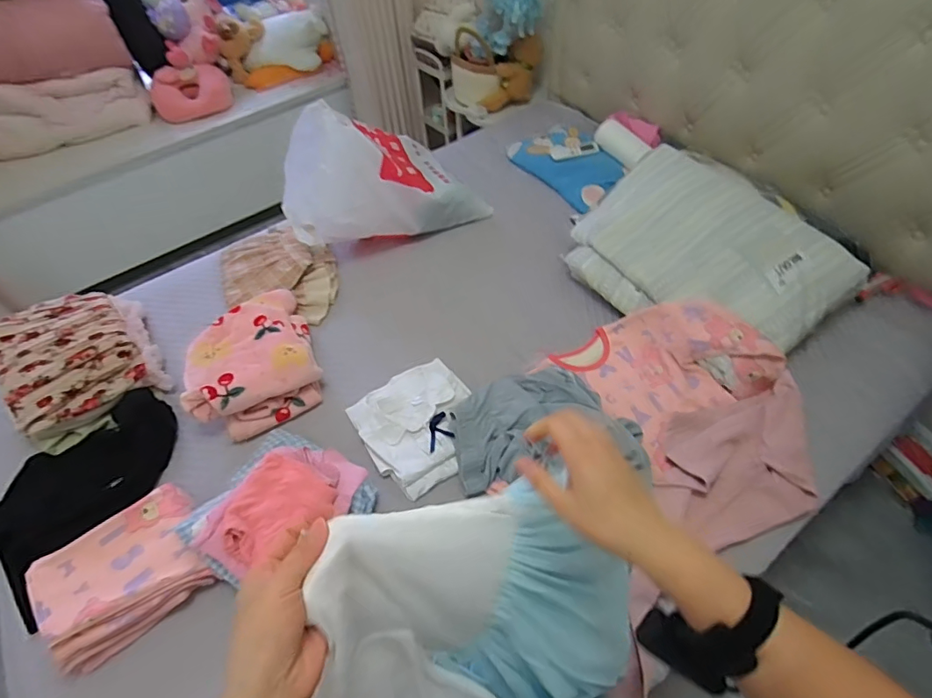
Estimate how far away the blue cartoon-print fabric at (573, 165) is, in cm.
151.6
